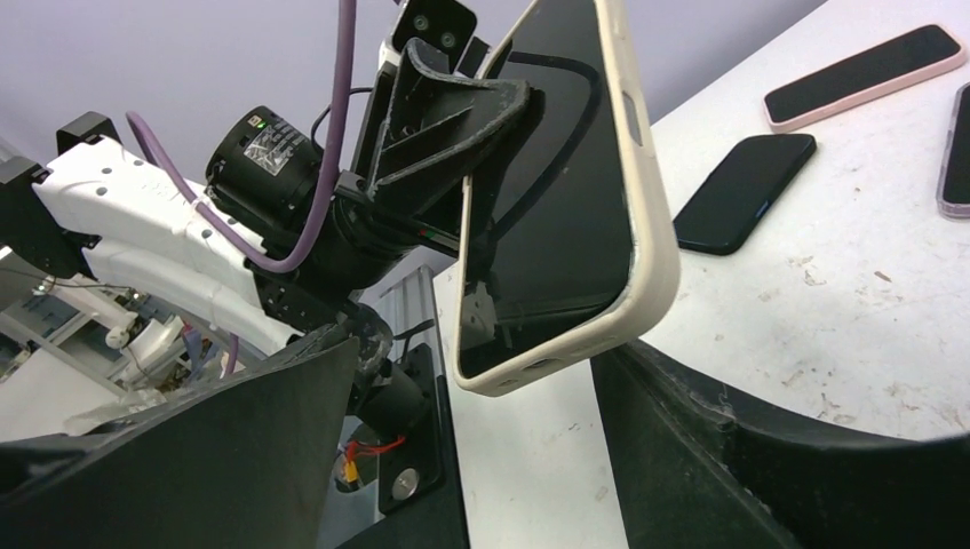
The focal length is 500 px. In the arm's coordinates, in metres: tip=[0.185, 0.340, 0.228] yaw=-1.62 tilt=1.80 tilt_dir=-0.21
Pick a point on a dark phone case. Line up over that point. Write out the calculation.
Dark phone case: at (718, 177)
Spot straight below the gripper: (471, 334)
Gap right in the image ≈ 0.144 m
Gap up in the image ≈ 0.341 m
Image right, in the arm's axes = (cos(yaw), sin(yaw)) = (cos(-1.62), sin(-1.62)) = (-0.049, -0.999)
Image up, in the arm's axes = (-sin(yaw), cos(yaw)) = (0.999, -0.049)
Move = gap right × image right + gap up × image up = 0.144 × (-0.049, -0.999) + 0.341 × (0.999, -0.049) = (0.334, -0.161) m
Goal = tip + move = (0.185, 0.340) + (0.334, -0.161) = (0.519, 0.179) m
Distance to move = √(0.334² + (-0.161)²) = 0.371 m
Already lined up (within 0.02 m)? 0.371 ≥ 0.02, so no
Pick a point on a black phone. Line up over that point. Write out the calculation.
Black phone: at (954, 208)
Spot straight below the gripper: (471, 334)
Gap right in the image ≈ 0.236 m
Gap up in the image ≈ 0.179 m
Image right, in the arm's axes = (cos(yaw), sin(yaw)) = (cos(-1.62), sin(-1.62)) = (-0.049, -0.999)
Image up, in the arm's axes = (-sin(yaw), cos(yaw)) = (0.999, -0.049)
Move = gap right × image right + gap up × image up = 0.236 × (-0.049, -0.999) + 0.179 × (0.999, -0.049) = (0.167, -0.245) m
Goal = tip + move = (0.185, 0.340) + (0.167, -0.245) = (0.352, 0.095) m
Distance to move = √(0.167² + (-0.245)²) = 0.297 m
Already lined up (within 0.02 m)? 0.297 ≥ 0.02, so no
